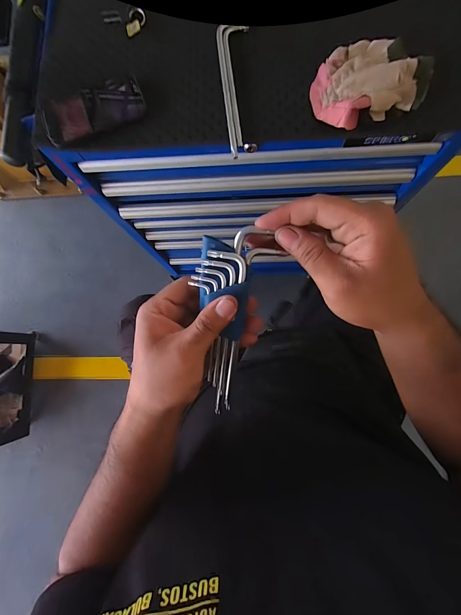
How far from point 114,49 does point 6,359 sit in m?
1.395

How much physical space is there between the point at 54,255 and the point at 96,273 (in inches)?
9.09

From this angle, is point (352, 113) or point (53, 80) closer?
point (352, 113)

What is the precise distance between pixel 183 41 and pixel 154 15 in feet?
0.276

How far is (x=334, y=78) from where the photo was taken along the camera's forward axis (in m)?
0.416

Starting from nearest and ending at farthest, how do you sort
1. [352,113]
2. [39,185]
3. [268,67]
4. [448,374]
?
1. [448,374]
2. [352,113]
3. [268,67]
4. [39,185]

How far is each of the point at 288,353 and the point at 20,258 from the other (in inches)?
68.64

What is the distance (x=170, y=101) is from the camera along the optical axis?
0.442m

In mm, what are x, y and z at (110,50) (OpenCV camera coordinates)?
(-196, -420, 467)

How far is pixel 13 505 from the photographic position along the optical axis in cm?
146.8

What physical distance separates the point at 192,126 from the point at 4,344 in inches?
57.17

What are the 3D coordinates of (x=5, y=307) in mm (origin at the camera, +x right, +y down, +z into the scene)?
(-1244, 1, 1581)

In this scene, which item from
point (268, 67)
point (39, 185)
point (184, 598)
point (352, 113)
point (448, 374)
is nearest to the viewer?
point (184, 598)

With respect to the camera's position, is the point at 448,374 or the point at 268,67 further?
the point at 268,67

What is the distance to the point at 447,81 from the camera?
0.400 metres

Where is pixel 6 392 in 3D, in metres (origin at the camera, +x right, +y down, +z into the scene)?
(-0.999, 0.378, 1.279)

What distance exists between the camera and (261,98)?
1.421 ft

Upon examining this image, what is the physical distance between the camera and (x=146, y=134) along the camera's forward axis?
43.8cm

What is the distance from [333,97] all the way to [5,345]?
1.621m

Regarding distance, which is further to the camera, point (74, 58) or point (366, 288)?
point (74, 58)

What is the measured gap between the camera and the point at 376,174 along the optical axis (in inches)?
22.47

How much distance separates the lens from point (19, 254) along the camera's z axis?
1.588 meters

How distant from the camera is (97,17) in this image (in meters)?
0.488
